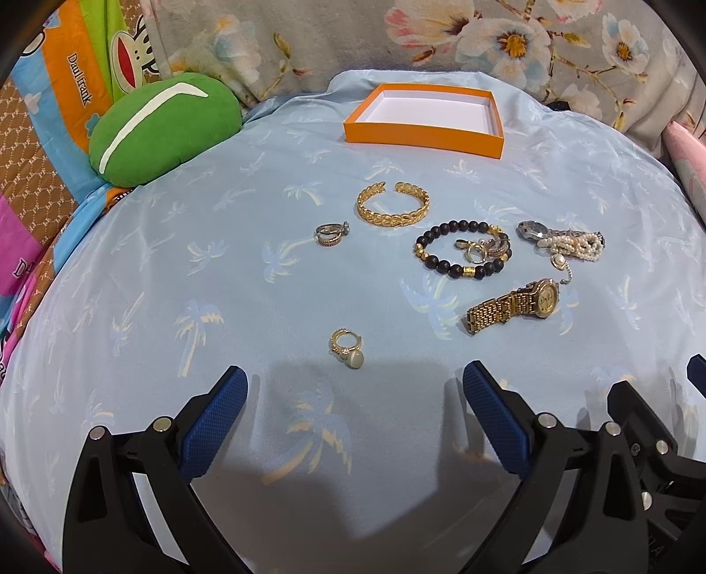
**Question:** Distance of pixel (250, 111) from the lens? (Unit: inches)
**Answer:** 19.9 inches.

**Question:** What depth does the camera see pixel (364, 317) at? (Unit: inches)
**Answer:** 5.8 inches.

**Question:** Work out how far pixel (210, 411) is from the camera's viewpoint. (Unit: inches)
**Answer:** 3.0 inches.

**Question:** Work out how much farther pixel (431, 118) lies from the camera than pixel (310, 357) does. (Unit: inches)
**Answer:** 8.7 inches.

